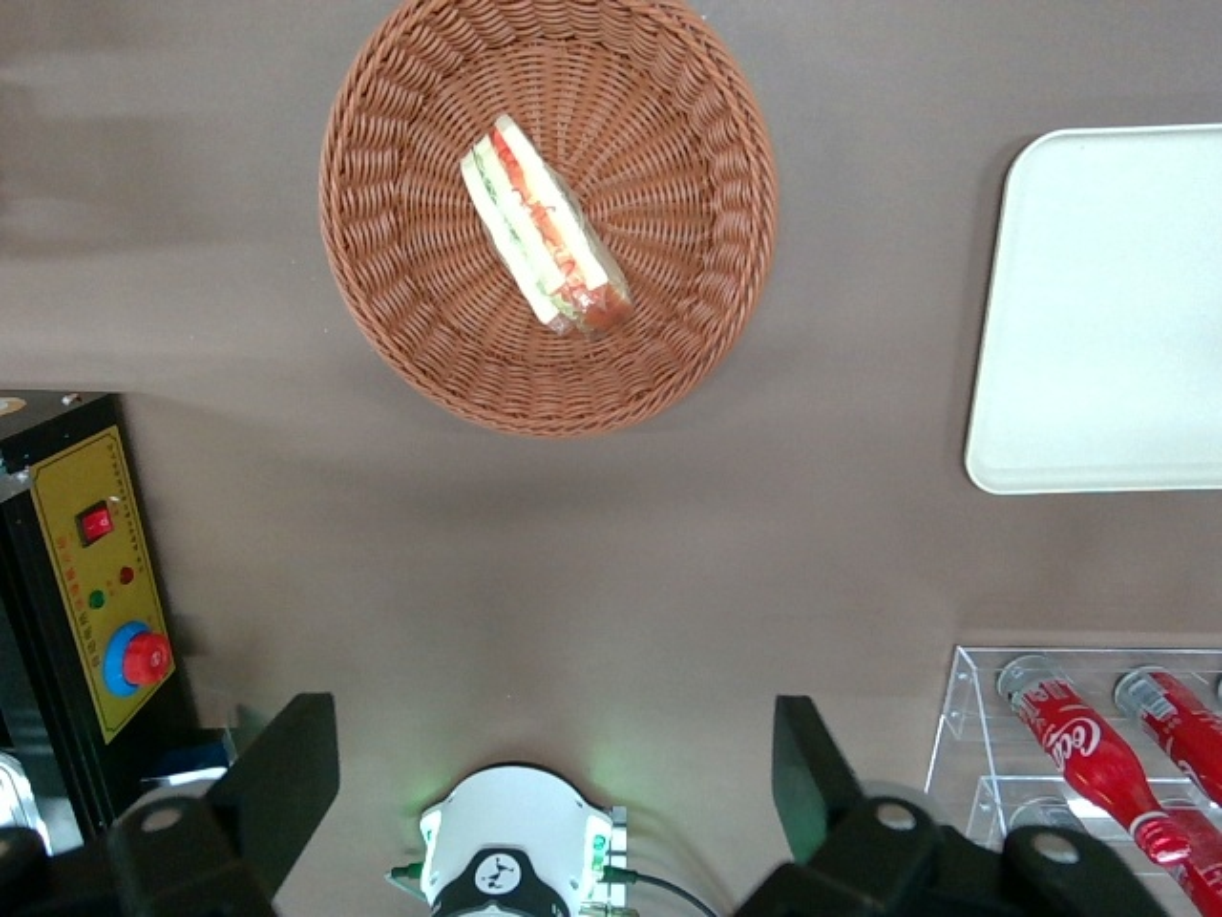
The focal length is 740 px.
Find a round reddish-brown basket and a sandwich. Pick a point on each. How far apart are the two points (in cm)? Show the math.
Round reddish-brown basket: pixel (401, 285), depth ≈ 52.4 cm
Sandwich: pixel (543, 230), depth ≈ 43.3 cm
Gap across the image ≈ 10.9 cm
Depth gap = 52.4 − 43.3 = 9.1 cm
Straight-line distance = √(gap across the image² + depth gap²) = √(10.9² + 9.1²) = 14.2 cm
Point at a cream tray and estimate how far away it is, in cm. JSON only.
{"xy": [1108, 306], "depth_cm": 54.1}
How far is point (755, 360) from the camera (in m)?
0.561
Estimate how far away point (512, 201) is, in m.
0.448
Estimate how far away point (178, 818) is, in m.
0.104
